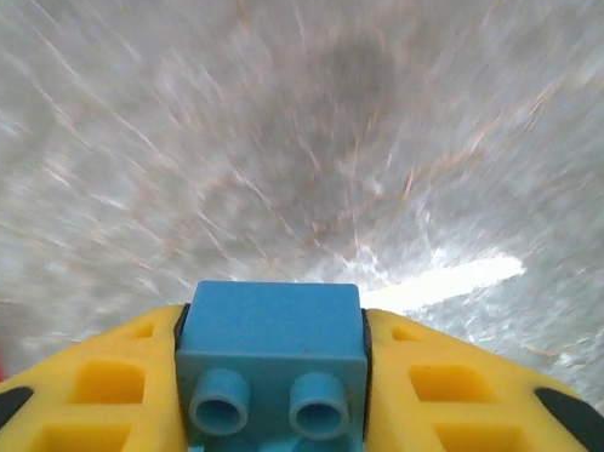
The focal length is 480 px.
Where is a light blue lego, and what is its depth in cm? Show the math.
Position in the image: (271, 360)
Opposite edges: (176, 366), (366, 366)
Size in pixels = 366 − 176 = 190 px
Actual size ≈ 2.9 cm
Distance = focal length × actual size ÷ size in pixels = 480 × 2.9 ÷ 190 = 7.3 cm
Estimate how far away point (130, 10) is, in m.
0.168
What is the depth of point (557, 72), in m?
0.152
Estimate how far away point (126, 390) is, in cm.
6.9
